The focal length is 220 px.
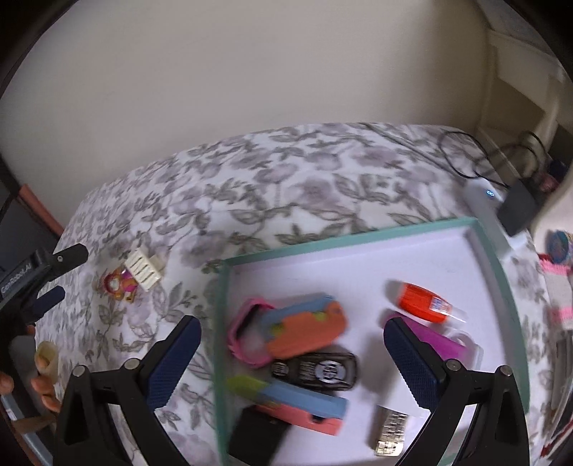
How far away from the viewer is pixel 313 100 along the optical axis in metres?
0.373

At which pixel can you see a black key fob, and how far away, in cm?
(315, 369), 15.1 cm

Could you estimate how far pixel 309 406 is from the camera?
0.432 ft

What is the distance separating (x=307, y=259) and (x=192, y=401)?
0.655 ft

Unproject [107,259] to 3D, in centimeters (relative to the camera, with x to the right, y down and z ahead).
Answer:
(-35.9, 1.3, 32.3)

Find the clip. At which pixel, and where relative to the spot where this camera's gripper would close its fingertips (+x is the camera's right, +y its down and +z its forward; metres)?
[145, 271], offset (-0.186, -0.013, 0.108)

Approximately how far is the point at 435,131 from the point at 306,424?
0.515 meters

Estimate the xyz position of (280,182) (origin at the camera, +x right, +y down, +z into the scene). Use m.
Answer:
(-0.014, -0.103, 0.312)

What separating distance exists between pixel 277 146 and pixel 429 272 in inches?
12.68

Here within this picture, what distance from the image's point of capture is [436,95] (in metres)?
0.305

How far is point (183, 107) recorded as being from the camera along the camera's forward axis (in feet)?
1.265

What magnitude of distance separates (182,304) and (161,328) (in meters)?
0.044

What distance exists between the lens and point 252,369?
186 millimetres

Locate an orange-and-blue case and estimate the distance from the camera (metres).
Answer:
(304, 328), 0.167 metres

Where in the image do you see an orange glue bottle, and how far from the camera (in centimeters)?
[424, 301], 16.6 centimeters

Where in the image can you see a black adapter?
[516,208]

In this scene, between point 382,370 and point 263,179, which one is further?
point 263,179

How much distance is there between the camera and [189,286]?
0.827ft

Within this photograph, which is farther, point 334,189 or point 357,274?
point 334,189

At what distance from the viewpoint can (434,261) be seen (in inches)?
7.94

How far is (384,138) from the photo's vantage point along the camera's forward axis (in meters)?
0.330

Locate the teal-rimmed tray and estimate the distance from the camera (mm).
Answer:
(358,242), 212 mm

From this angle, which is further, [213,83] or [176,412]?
[213,83]
